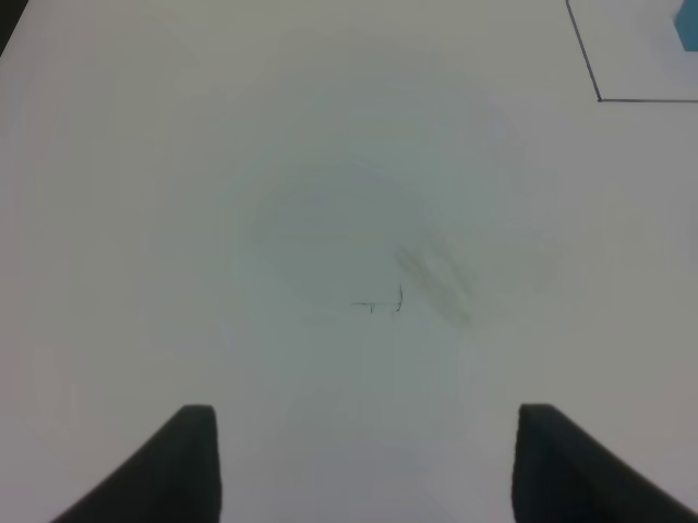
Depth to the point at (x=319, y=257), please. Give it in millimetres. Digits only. 434
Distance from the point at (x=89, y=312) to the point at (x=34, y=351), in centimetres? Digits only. 3.7
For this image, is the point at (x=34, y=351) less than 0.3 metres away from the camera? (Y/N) N.
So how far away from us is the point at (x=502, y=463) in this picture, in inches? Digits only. 13.8
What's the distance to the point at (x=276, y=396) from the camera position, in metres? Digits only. 0.373
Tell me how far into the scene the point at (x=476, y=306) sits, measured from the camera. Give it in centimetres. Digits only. 41.1
